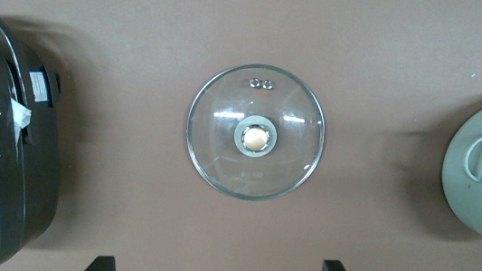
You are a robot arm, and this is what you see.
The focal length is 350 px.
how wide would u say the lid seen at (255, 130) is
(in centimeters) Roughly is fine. Probably around 24 cm.
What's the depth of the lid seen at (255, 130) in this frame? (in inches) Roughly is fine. I'd estimate 22 in.
